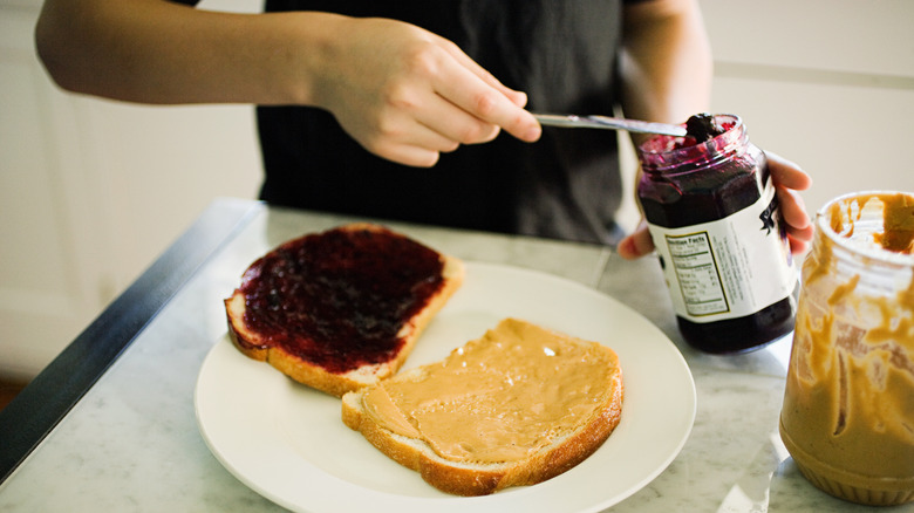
- the butter knife range from camera: 59.1 centimeters
- depth reading for the slice of bread at <495, 410>: 55.3 centimeters
- depth at pixel <218, 436>: 53.6 centimeters
- farther one between pixel <586, 145> and pixel <313, 35>: pixel <586, 145>
- depth of pixel <544, 411>: 55.2 centimeters
